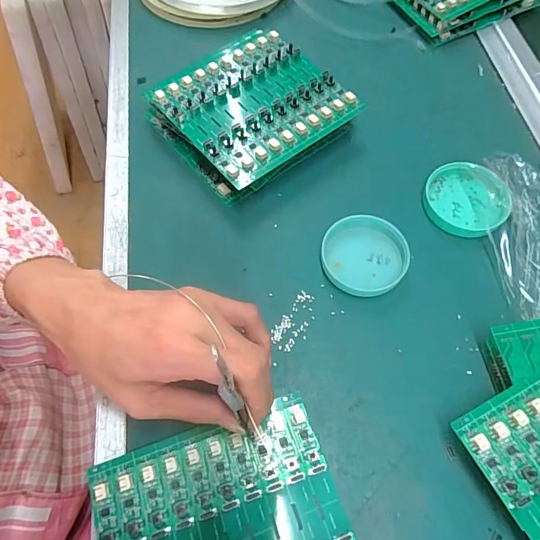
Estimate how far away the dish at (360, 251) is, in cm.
32.0
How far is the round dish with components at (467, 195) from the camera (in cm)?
34.2
